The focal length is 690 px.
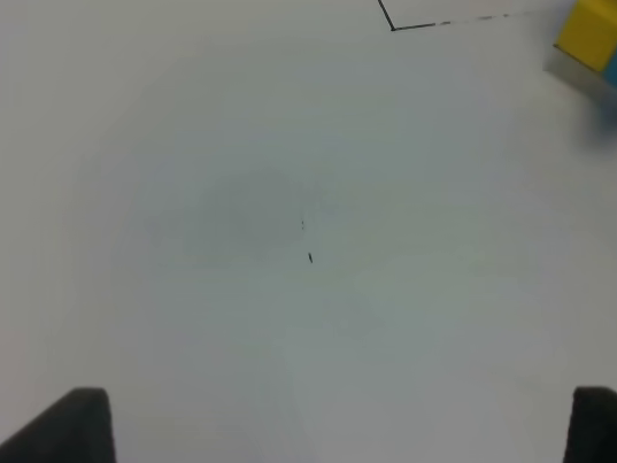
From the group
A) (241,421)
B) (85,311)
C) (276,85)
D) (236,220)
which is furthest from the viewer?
(276,85)

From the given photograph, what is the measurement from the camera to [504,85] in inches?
19.73

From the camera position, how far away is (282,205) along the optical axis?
431mm

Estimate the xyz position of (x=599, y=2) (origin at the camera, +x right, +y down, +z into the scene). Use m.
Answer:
(0.186, -0.146, 0.446)

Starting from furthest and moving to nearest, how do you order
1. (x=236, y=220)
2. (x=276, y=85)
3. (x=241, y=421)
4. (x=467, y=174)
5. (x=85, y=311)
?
(x=276, y=85), (x=467, y=174), (x=236, y=220), (x=85, y=311), (x=241, y=421)

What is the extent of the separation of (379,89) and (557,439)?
0.263 metres

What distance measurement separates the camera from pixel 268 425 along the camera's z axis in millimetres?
349

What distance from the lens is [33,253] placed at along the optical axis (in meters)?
0.404

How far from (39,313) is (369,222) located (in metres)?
0.193

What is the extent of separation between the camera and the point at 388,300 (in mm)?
393

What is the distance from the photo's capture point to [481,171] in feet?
1.485

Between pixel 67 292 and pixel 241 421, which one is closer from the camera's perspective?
pixel 241 421

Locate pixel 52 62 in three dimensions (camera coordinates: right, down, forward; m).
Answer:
(-0.177, -0.117, 0.495)

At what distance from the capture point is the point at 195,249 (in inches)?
16.12

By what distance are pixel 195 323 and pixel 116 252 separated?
0.220ft

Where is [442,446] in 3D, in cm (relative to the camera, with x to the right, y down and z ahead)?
(6.7, 10.7, 34.6)

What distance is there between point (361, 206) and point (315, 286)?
0.066 metres

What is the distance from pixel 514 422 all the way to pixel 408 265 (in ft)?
0.344

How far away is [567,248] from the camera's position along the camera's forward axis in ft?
1.376

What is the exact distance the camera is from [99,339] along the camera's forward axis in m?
0.374

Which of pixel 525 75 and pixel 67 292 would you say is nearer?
pixel 67 292

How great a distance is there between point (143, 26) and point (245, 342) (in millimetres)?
270

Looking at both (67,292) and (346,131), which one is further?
(346,131)
